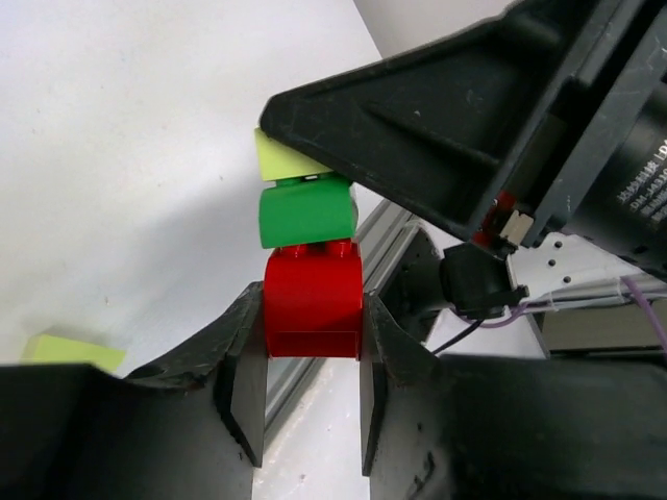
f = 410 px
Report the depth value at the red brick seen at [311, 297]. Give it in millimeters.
approximately 133 millimeters
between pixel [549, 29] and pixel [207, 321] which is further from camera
pixel [207, 321]
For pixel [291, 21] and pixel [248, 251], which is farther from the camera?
pixel [291, 21]
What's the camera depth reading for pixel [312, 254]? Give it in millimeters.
approximately 143 millimeters
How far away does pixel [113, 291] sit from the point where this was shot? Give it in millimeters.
approximately 283 millimeters
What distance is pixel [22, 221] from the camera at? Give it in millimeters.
approximately 252 millimeters
